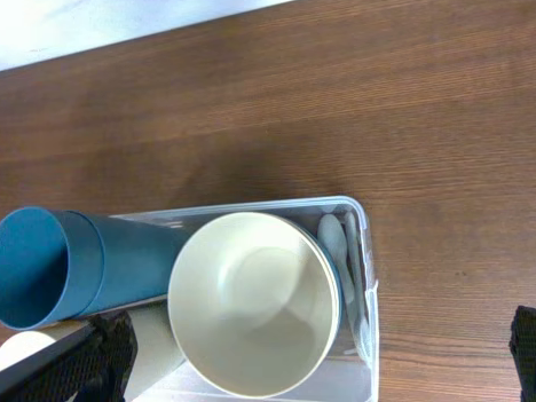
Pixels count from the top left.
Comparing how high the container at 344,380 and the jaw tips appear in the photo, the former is lower.
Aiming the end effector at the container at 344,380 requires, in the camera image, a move down.
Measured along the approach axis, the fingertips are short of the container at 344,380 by 213 millimeters.
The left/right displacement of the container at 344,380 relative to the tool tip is 32 millimeters to the right.
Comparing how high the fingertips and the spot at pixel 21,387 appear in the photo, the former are higher.
